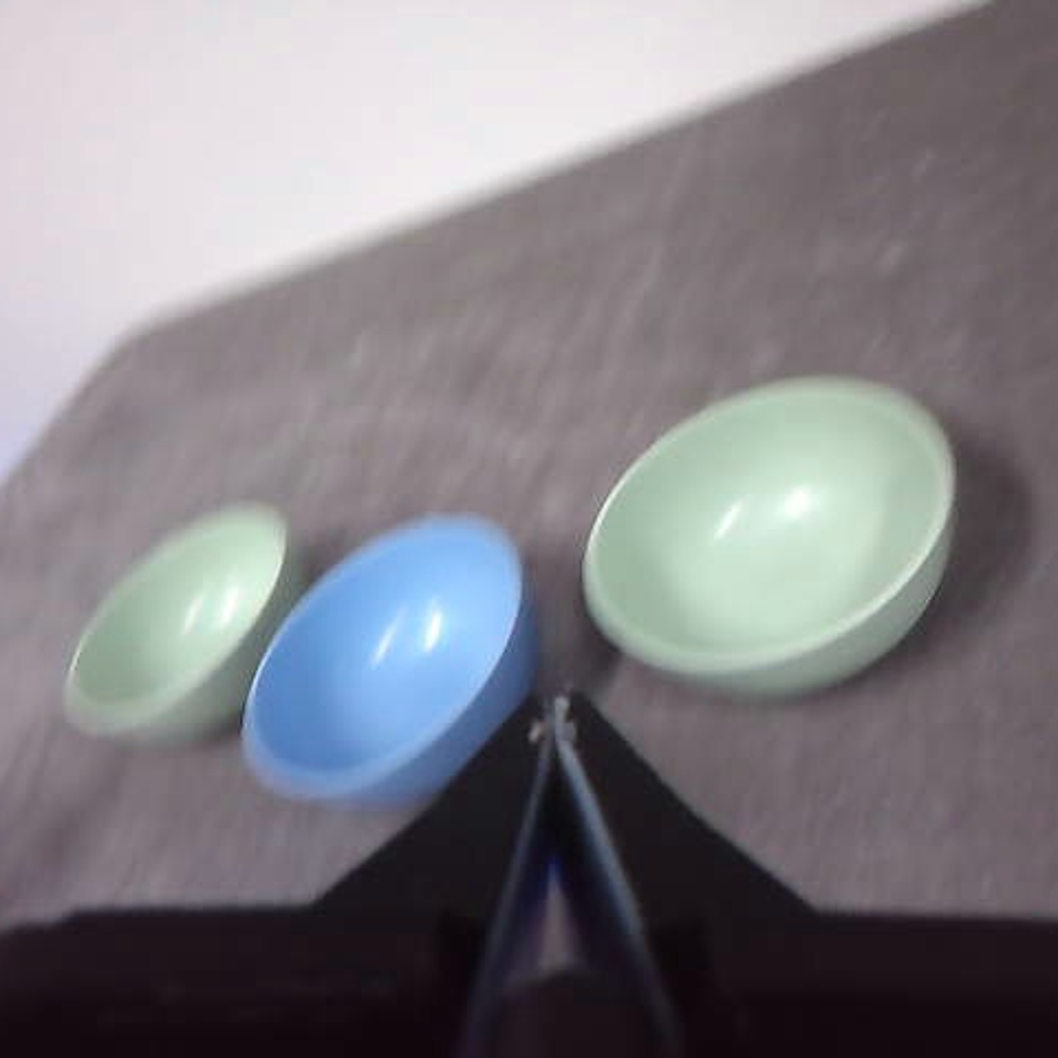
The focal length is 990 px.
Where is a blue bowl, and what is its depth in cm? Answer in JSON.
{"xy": [402, 660], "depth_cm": 47.4}
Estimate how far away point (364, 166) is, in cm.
86.8
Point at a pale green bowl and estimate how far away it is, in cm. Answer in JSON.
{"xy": [765, 552], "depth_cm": 41.1}
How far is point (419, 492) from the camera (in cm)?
58.3
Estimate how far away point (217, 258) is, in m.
0.987
